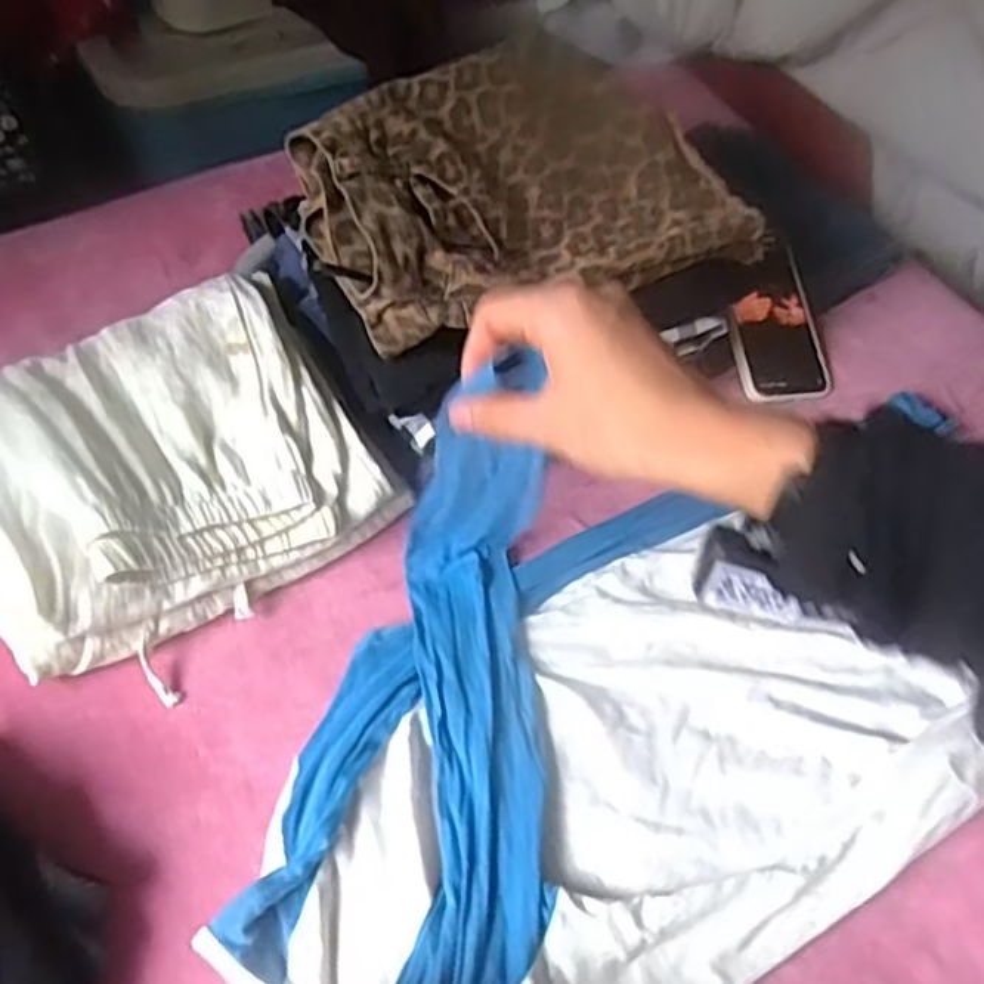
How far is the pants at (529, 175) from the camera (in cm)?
69.6
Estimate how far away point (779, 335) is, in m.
0.816
